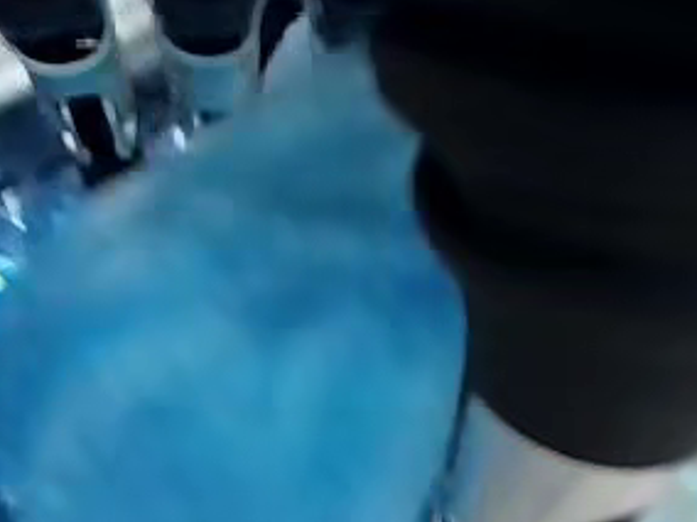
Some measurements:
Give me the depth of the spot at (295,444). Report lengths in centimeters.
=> 10.9 cm
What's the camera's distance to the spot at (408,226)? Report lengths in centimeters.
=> 9.5 cm
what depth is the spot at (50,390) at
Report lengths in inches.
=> 3.8 in
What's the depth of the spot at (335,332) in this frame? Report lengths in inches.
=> 4.2 in
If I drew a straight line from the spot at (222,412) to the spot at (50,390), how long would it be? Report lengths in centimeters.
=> 2.6 cm
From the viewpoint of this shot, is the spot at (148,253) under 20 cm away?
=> yes
